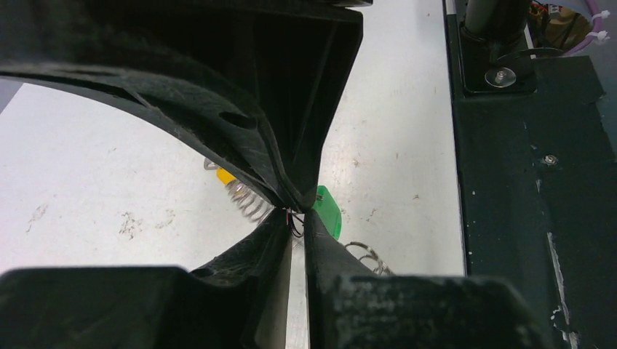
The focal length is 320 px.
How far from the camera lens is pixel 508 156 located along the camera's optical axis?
0.301 m

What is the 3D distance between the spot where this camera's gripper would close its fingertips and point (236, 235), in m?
0.190

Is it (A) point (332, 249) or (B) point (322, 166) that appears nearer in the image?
(A) point (332, 249)

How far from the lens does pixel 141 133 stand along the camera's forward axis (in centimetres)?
42.8

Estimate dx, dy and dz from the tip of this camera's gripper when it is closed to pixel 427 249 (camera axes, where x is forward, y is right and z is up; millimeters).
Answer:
(127, 111, -46)

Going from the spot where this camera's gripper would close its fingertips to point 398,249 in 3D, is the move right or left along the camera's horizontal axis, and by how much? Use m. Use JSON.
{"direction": "right", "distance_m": 0.087}

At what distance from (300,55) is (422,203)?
0.785 ft

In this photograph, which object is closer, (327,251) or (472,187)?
(327,251)

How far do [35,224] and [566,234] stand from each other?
570 millimetres

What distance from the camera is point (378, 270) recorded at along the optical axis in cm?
27.6

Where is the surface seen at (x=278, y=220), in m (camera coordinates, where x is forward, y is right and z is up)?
(0.123, -0.011, -0.016)

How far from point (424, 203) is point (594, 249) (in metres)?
0.133

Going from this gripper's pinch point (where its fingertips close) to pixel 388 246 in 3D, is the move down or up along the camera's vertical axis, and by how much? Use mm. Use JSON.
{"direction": "down", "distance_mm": 44}

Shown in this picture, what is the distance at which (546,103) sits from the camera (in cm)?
31.9

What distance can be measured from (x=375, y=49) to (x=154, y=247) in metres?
0.359

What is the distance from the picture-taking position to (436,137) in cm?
32.9

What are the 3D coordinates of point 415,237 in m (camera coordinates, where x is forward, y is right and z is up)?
(0.284, 0.098, -0.053)

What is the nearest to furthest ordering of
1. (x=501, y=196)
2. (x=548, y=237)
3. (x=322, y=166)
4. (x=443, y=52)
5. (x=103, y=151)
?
(x=548, y=237), (x=501, y=196), (x=322, y=166), (x=443, y=52), (x=103, y=151)

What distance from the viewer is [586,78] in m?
0.323

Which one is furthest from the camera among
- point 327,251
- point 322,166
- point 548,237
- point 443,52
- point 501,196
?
point 443,52

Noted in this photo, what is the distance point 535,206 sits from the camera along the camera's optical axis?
27.4cm

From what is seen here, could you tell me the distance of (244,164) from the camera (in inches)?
3.97

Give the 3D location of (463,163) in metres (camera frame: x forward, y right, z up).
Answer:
(0.307, 0.154, 0.014)

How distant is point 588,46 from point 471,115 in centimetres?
15.5

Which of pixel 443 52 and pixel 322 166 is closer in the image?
pixel 322 166

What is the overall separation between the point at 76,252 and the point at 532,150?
0.495m

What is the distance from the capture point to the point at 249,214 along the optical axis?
33.2 centimetres
